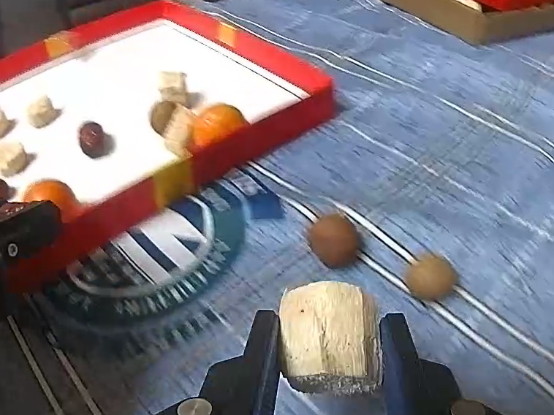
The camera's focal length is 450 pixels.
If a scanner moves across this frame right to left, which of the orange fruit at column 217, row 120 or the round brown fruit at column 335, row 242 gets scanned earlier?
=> the round brown fruit
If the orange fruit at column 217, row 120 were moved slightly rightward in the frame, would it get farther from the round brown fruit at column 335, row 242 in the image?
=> no
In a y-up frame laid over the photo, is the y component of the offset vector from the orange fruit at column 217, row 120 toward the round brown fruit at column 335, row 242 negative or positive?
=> negative
